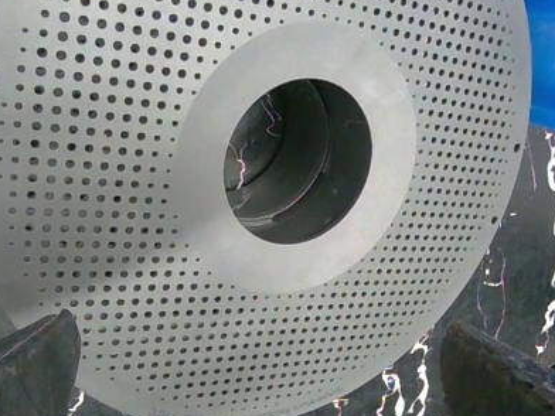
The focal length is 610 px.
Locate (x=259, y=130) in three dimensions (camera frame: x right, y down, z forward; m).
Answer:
(-0.008, -0.032, 0.261)

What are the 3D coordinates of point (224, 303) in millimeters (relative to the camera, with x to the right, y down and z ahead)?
(-18, 32, 200)

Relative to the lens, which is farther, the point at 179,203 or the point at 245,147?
the point at 245,147

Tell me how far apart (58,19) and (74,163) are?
36 mm

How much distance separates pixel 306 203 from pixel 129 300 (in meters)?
0.081

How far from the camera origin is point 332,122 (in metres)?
0.231

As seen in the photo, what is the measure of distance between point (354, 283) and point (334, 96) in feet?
0.221

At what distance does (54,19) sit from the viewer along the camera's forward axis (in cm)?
15.0

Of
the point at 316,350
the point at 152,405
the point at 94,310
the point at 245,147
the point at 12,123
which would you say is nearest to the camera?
the point at 12,123

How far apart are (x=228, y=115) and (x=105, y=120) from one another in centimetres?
3.6

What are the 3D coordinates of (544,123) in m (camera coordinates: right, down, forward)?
(0.120, -0.038, 0.281)

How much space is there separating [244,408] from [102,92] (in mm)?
123

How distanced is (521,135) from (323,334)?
10.9 cm

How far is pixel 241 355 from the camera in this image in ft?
0.690

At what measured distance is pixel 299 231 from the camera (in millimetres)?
219

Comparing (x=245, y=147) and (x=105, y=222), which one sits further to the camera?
(x=245, y=147)

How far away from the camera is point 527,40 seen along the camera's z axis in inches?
8.90

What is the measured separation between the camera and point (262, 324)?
210 mm

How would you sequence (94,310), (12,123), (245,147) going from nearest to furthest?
(12,123), (94,310), (245,147)

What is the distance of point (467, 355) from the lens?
0.125m

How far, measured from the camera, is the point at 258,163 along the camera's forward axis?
26.5 centimetres

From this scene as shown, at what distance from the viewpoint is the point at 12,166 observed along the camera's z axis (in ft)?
0.511

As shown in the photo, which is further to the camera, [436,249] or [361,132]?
[436,249]
